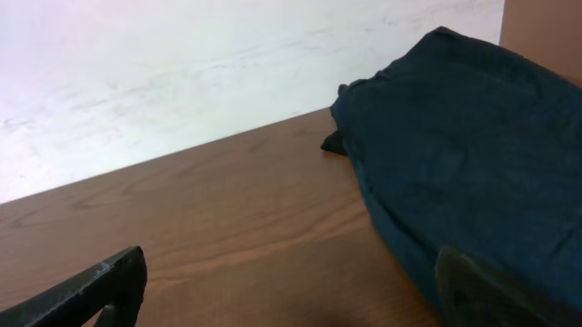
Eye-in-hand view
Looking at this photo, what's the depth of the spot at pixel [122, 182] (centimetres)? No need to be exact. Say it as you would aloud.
fifty-six centimetres
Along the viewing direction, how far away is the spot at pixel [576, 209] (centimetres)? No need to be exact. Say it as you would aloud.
twenty-six centimetres
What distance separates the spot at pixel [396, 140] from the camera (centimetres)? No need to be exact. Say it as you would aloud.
thirty-seven centimetres
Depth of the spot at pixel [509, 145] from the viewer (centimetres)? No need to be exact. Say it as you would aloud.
thirty-three centimetres
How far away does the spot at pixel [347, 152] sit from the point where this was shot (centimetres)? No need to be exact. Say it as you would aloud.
forty-three centimetres
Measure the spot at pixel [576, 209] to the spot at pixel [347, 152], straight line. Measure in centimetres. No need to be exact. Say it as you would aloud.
twenty-five centimetres
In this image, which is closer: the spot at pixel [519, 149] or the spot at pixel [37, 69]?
the spot at pixel [519, 149]
